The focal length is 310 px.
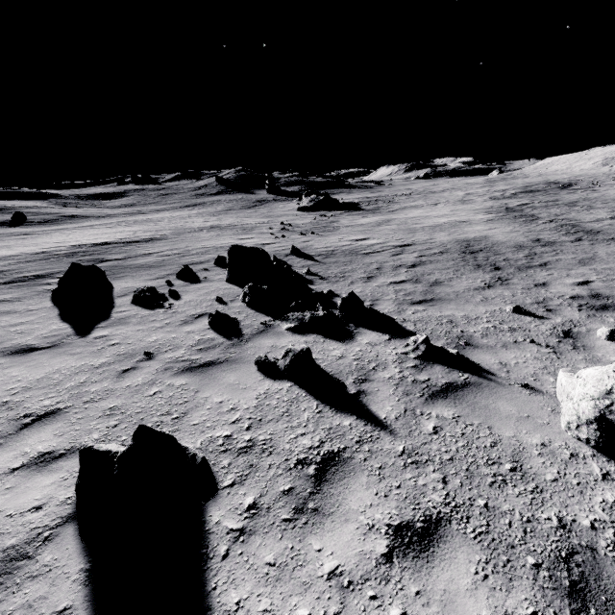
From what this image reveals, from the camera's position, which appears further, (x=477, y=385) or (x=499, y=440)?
(x=477, y=385)

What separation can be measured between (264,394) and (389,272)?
8056 mm

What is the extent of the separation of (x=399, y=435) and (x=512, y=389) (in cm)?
208

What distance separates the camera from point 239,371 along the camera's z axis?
17.6ft

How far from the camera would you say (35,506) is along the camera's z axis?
304 cm

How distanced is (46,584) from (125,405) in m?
2.38

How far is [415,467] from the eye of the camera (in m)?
3.32

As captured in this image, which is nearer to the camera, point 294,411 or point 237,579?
point 237,579

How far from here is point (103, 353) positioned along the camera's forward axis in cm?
627

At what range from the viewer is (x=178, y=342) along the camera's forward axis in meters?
6.59

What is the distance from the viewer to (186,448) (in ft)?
11.5

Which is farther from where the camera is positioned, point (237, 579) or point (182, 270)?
point (182, 270)

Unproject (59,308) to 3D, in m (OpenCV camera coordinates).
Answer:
(-7.49, 0.04, 9.27)

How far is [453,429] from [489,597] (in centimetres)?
178

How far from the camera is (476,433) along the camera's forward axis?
374cm

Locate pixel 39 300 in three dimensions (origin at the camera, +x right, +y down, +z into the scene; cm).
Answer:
(-893, -24, 1027)

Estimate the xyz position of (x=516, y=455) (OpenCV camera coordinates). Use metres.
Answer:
(2.32, 1.64, 3.42)

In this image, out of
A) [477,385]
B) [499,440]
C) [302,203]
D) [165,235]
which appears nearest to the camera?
[499,440]

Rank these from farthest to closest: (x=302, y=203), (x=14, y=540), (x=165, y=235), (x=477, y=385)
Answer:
(x=302, y=203)
(x=165, y=235)
(x=477, y=385)
(x=14, y=540)

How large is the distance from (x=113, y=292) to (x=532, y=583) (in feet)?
40.1

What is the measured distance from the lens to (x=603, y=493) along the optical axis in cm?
295

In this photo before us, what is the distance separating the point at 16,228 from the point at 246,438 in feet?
169

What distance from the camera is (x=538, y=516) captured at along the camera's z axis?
2771mm
